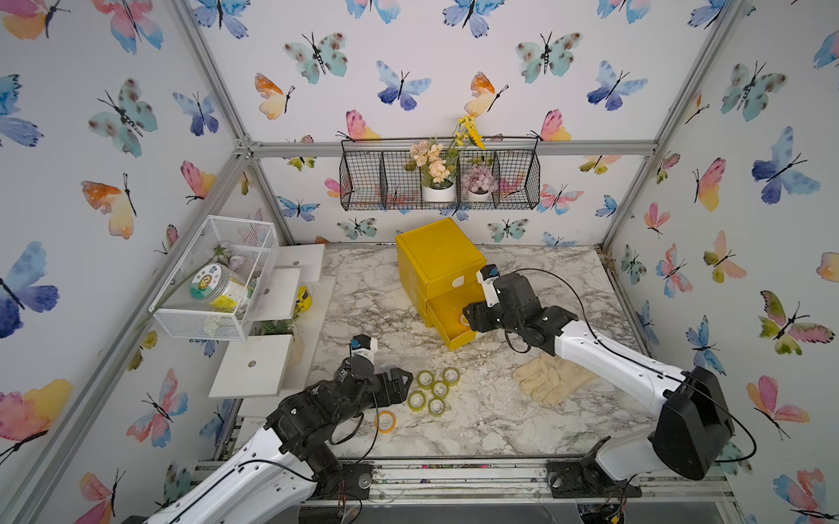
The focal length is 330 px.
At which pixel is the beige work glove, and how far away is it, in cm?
(549, 381), 90.0 cm
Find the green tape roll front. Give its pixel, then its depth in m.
(436, 406), 0.864 m
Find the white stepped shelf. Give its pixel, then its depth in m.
(303, 299), 0.997 m
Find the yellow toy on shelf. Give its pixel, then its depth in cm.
(304, 297), 99.2 cm
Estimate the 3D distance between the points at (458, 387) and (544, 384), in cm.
23.5
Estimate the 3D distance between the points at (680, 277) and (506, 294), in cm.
59.2
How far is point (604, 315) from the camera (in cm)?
104.4
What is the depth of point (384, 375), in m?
0.645
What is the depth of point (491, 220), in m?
1.201
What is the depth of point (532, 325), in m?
0.597
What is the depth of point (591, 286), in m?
1.124
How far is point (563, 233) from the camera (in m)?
1.223
